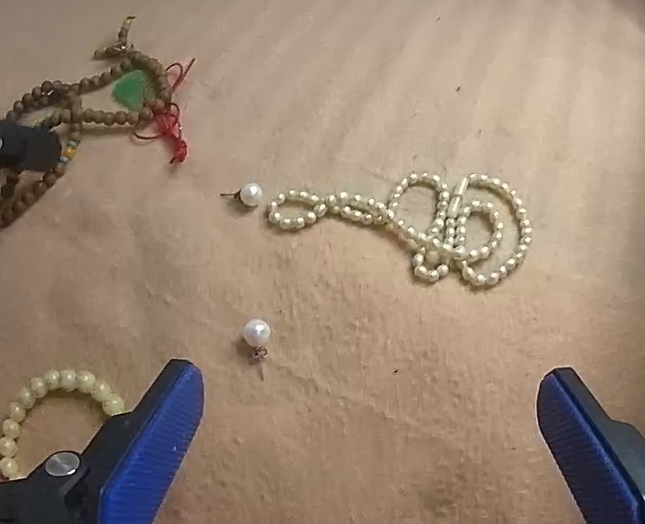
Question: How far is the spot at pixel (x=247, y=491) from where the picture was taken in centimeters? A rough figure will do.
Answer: Its depth is about 14 centimetres.

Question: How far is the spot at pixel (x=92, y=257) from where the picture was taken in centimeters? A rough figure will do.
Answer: Its depth is about 18 centimetres.

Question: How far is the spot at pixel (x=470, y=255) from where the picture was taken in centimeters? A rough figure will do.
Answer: Its depth is about 16 centimetres.

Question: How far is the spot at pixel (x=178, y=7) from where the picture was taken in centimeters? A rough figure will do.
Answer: Its depth is about 26 centimetres.

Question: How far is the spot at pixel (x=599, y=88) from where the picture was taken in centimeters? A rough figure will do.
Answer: Its depth is about 20 centimetres.

